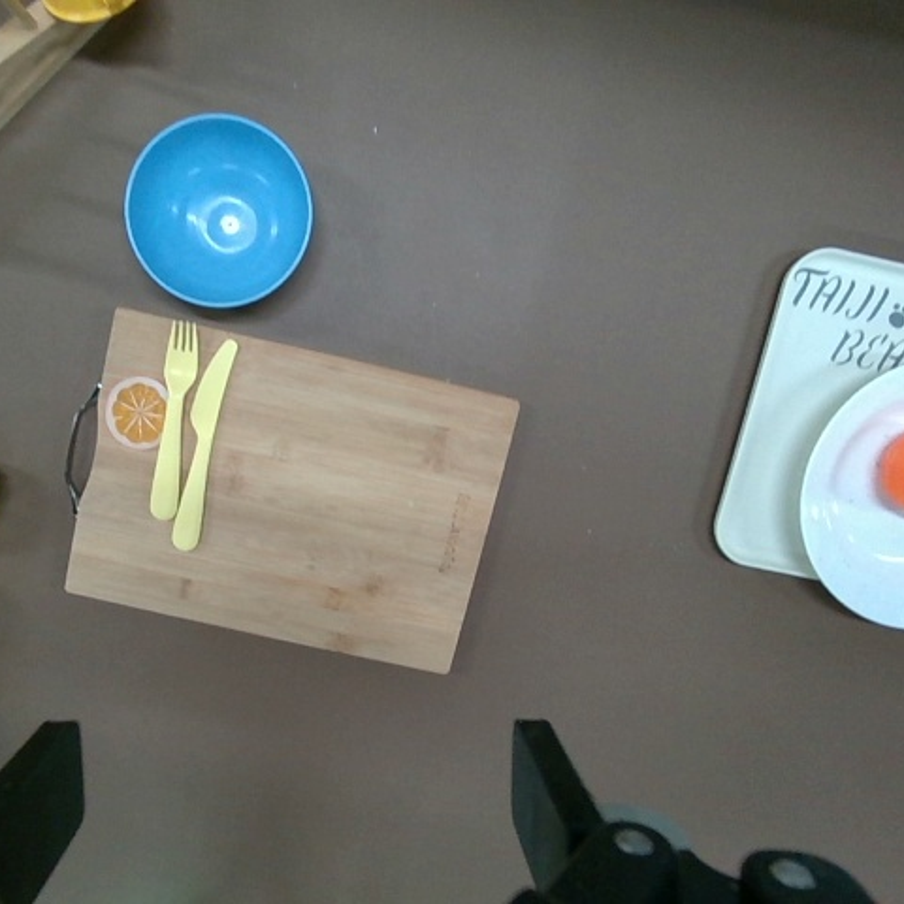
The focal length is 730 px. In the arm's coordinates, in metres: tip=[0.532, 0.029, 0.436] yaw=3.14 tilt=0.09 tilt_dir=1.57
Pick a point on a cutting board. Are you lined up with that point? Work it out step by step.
Cutting board: pixel (353, 471)
Where the gripper would land: (332, 445)
Offset right in the picture: about 0.017 m
Offset up in the picture: about -0.022 m
Picture right, in the arm's axes = (cos(yaw), sin(yaw)) = (cos(3.14), sin(3.14)) = (-1.000, 0.002)
Picture up, in the arm's axes = (-sin(yaw), cos(yaw)) = (-0.002, -1.000)
Move = offset right * picture right + offset up * picture up = 0.017 * (-1.000, 0.002) + (-0.022) * (-0.002, -1.000) = (-0.017, 0.022) m
New position = tip + move = (0.532, 0.029) + (-0.017, 0.022) = (0.515, 0.051) m
Length of the move = sqrt((-0.017)^2 + 0.022^2) = 0.028 m
Lined up (within 0.02 m)? 0.028 >= 0.02, so no
